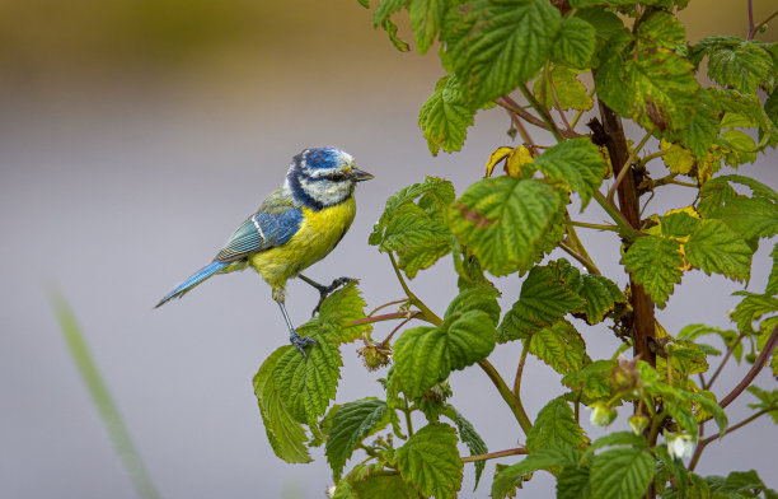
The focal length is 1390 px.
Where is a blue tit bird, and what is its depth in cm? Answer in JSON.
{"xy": [293, 229], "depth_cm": 57.8}
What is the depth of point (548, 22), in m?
0.41
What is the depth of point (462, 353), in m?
0.43
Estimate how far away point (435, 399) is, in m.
0.47
